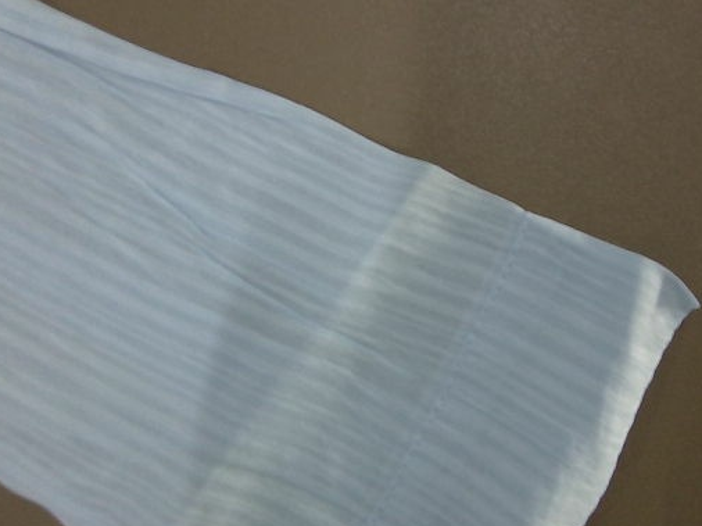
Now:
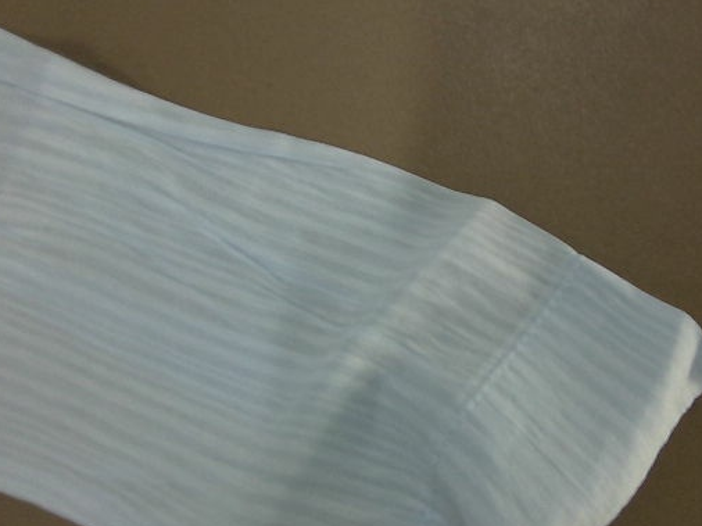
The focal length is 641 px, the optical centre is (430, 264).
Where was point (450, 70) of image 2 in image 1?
[390, 5]
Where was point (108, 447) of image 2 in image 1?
[31, 404]
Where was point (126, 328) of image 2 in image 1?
[50, 278]
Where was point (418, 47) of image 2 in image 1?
out of view
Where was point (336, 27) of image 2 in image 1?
out of view
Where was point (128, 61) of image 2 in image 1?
out of view
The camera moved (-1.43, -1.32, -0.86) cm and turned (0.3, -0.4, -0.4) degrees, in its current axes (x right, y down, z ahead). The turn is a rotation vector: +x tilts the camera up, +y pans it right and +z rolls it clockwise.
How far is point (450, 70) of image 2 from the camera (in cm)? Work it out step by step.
Same point in image 1: (390, 5)
Lens distortion: small
Corrected for the turn = (390, 5) rotated by (-0.3, 0.4, 0.4) degrees = (396, 9)
Disparity in y = 9 - 70 = -61 px
Pixels from centre = 9 - 264 = -255 px
Depth = (focal length * move down - pixels from centre * move ahead) / disparity = (641 * (-1.32) - (-255) * (-0.86)) / (-61) = (-846.12 - 219.3) / (-61) = -1065.42 / (-61) = 17.5 cm
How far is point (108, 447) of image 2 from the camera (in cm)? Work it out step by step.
Same point in image 1: (31, 404)
Lens distortion: small
Corrected for the turn = (31, 404) rotated by (-0.3, 0.4, 0.4) degrees = (36, 404)
Disparity in x = 36 - 108 = -72 px
Pixels from centre = 36 - 430 = -394 px
Depth = (focal length * move right - pixels from centre * move ahead) / disparity = (641 * (-1.43) - (-394) * (-0.86)) / (-72) = (-916.63 - 338.84) / (-72) = -1255.47 / (-72) = 17.4 cm
